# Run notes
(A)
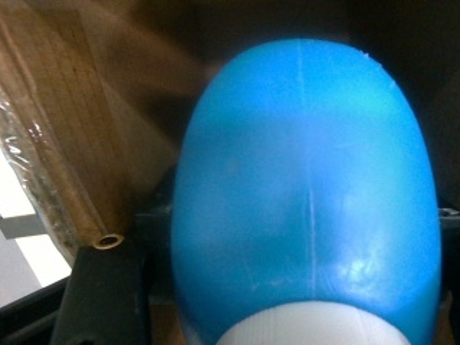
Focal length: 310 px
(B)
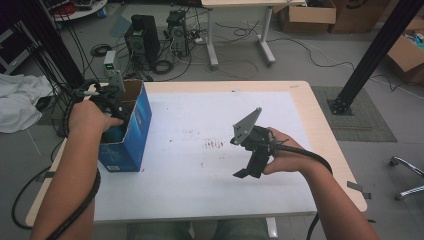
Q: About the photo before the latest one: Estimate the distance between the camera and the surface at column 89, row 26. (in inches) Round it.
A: 3
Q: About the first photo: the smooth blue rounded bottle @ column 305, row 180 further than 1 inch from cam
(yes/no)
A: Yes
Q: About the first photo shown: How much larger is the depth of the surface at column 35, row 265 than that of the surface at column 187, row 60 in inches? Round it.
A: 6
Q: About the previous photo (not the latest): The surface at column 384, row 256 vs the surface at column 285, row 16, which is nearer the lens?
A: surface at column 384, row 256
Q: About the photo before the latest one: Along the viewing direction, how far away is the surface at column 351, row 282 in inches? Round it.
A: 2
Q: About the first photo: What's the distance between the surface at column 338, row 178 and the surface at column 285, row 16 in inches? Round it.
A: 6
